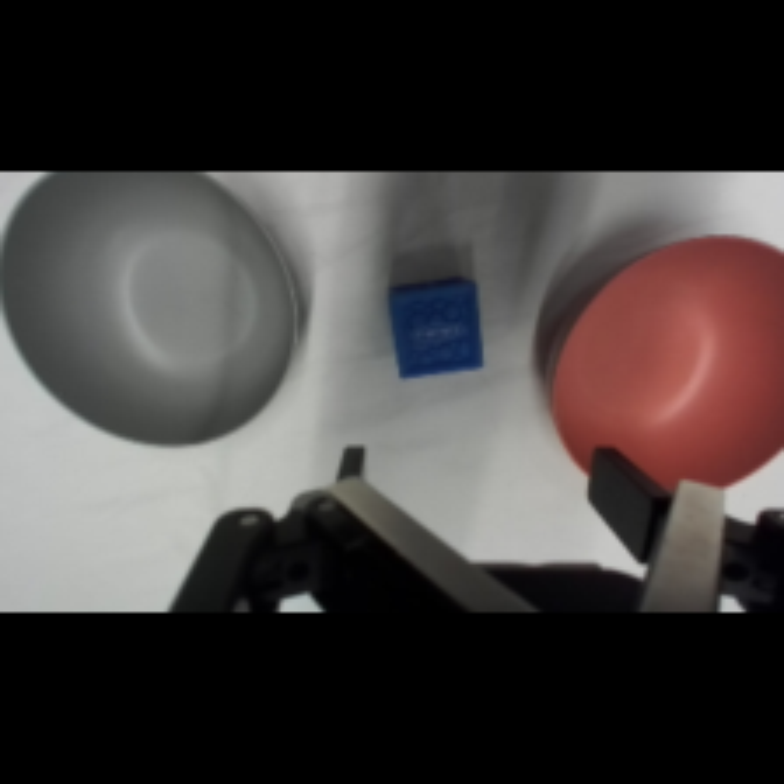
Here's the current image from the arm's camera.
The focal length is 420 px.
Input: Planning a pinch grasp on the blue cube: how wide is it in cm? A rough figure will do.
Output: 5 centimetres
